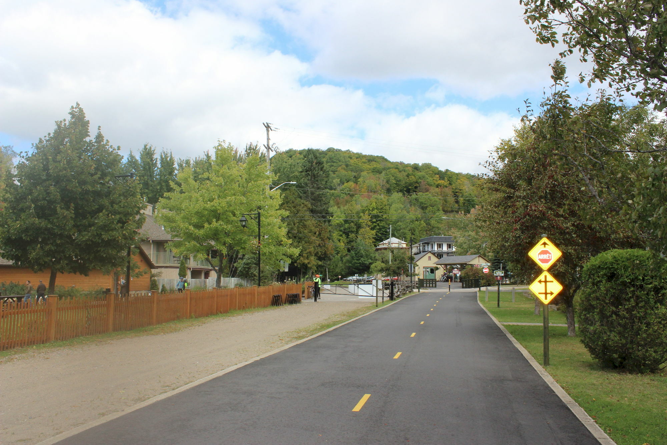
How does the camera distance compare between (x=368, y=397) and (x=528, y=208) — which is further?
(x=528, y=208)

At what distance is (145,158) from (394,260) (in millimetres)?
40933

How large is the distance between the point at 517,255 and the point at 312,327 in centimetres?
779

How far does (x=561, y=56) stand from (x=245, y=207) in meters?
24.7

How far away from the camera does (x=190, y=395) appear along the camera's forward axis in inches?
319

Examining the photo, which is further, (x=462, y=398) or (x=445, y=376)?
(x=445, y=376)

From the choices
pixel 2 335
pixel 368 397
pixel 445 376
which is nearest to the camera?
pixel 368 397

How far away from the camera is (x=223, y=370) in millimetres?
10422

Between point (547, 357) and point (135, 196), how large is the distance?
534 inches

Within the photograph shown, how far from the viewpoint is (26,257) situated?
634 inches

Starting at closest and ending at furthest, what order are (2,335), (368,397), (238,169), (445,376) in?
(368,397) < (445,376) < (2,335) < (238,169)

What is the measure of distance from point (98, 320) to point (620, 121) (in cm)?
1636

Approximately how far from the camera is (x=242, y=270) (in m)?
48.1

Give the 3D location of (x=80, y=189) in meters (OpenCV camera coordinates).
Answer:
(-7.87, -1.03, 15.96)

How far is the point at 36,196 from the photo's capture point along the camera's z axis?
15367 mm

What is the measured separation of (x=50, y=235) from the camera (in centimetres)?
1566

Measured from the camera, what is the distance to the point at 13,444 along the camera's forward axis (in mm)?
5832

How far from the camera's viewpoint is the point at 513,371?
35.1 feet

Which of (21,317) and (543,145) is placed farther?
(21,317)

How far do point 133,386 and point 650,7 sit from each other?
954cm

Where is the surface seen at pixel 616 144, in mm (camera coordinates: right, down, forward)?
(5673, -1569, 10273)

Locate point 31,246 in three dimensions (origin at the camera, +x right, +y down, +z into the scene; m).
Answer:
(-9.15, 0.74, 15.56)

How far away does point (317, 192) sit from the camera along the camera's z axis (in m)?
73.6
